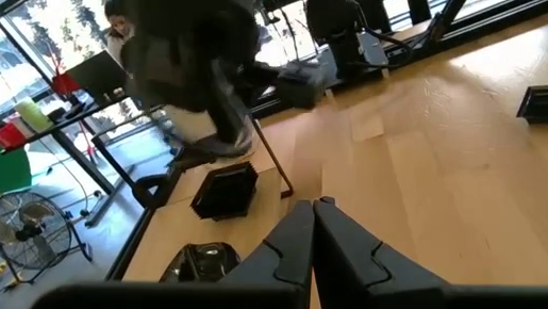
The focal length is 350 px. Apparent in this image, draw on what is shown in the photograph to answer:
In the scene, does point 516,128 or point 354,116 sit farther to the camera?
point 354,116

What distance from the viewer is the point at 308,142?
56.3cm

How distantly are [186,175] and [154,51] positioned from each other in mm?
456

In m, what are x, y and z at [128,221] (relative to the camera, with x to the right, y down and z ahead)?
(-1.023, 0.467, 2.427)

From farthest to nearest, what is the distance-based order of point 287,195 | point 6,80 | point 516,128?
point 6,80 > point 287,195 > point 516,128

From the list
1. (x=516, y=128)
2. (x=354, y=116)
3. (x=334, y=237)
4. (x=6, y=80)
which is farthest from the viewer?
(x=6, y=80)

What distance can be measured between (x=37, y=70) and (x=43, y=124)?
1.65m

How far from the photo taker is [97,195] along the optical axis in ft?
9.89

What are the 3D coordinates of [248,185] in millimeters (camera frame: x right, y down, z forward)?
(-29, 36, 397)

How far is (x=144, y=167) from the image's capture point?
9.733ft

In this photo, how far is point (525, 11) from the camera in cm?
54.8

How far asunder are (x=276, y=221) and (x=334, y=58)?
0.38 metres

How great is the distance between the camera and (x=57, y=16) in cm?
326.9

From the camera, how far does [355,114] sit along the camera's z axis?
561 mm

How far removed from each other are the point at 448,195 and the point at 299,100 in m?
0.20

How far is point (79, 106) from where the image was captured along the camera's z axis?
2330mm

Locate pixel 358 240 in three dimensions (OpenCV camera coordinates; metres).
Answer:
(0.018, 0.019, 0.074)

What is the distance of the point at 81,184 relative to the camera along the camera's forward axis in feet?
10.25

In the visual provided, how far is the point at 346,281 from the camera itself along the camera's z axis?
0.07 metres

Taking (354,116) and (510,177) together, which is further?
(354,116)

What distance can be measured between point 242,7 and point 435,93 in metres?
0.37

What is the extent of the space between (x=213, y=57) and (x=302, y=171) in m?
0.30

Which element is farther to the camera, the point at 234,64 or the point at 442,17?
the point at 442,17
